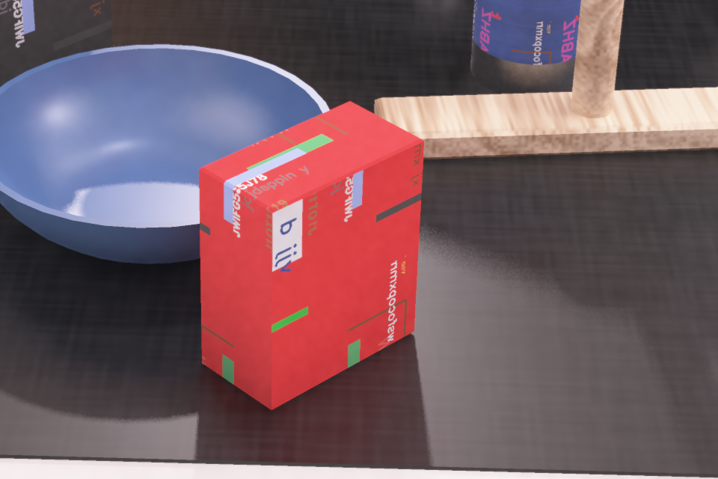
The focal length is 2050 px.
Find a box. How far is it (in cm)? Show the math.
Position in the image: (309, 251)
Edges: (310, 119), (315, 385)
Size in the image = √((315 - 310)² + (385 - 119)²) = 266 px
Real size ≈ 8.2 cm
Depth = focal length × real size / size in the image = 2050 × 8.2 / 266 = 63.2 cm
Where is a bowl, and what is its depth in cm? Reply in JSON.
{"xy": [134, 142], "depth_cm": 74.8}
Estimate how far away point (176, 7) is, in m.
0.856
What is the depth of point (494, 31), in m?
0.790
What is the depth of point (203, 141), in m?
0.748
